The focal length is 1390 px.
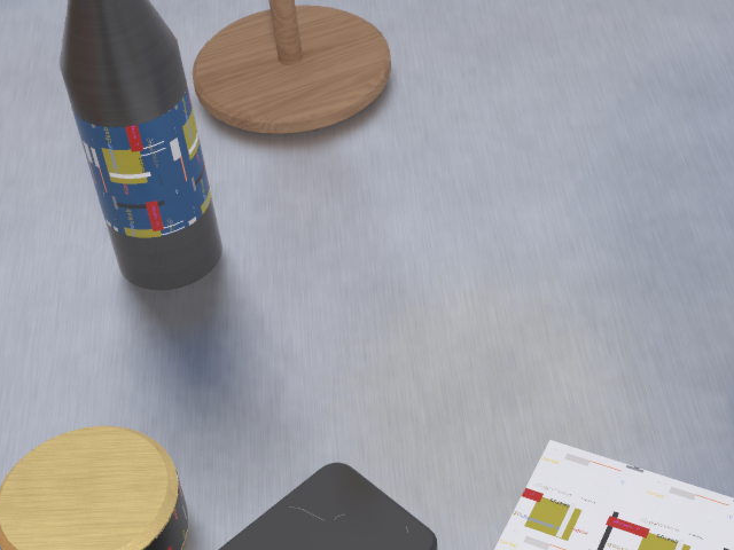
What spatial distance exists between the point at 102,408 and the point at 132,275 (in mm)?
91

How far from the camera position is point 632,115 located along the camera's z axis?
0.856m

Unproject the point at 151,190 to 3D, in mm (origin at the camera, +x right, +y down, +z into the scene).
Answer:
(-112, -44, 731)

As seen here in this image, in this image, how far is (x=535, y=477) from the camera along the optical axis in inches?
26.11

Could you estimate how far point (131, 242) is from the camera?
0.758 meters

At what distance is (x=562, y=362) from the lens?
28.13 inches

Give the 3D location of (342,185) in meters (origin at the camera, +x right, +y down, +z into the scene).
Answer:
(-0.015, -0.054, 0.832)

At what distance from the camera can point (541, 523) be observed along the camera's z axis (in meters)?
0.644

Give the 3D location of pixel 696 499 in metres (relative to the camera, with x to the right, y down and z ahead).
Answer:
(0.154, 0.105, 0.646)

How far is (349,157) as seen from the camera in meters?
0.850

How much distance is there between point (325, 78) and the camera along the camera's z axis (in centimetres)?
88.8

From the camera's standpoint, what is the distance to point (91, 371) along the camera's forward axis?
740mm

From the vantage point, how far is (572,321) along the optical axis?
2.411ft
